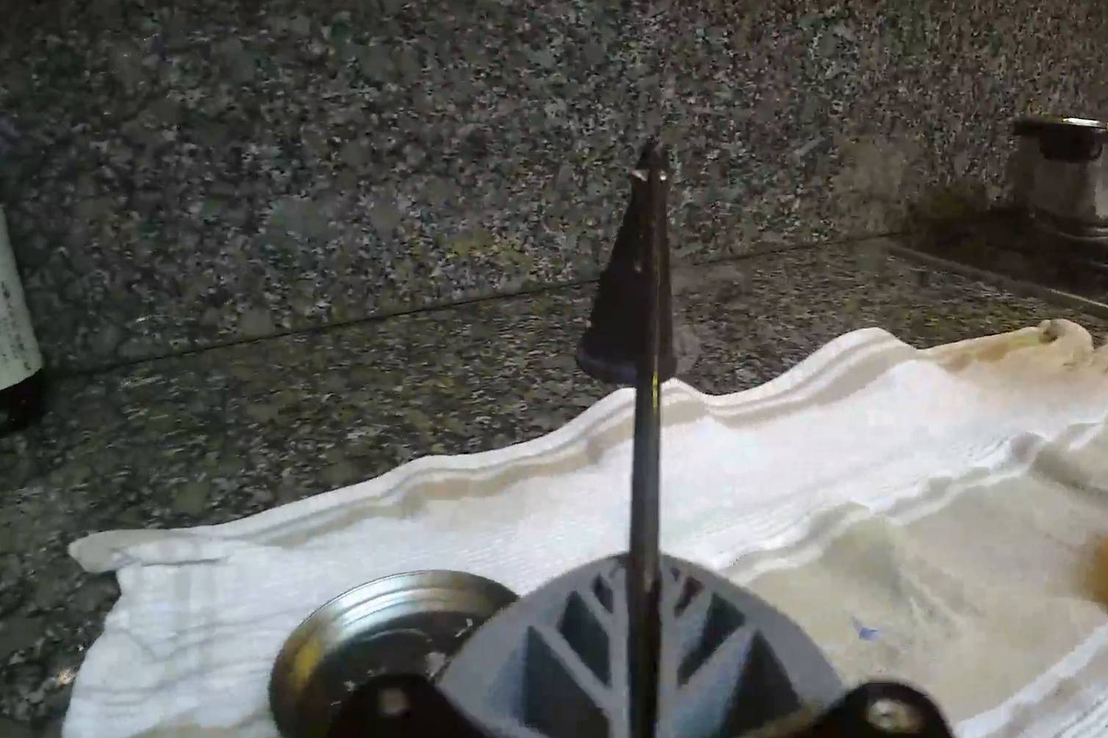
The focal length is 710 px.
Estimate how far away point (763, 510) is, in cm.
29.3
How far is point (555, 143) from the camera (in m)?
0.562
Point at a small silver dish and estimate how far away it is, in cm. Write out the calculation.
Location: (401, 622)
Edge pixels: (270, 707), (484, 578)
Size in pixels = √((484 - 270)² + (707 - 578)²) = 250 px
Physical size ≈ 7.8 cm
Distance from the camera = focal length · physical size / size in pixels = 710 · 7.8 / 250 = 22.2 cm
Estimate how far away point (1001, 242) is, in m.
0.672
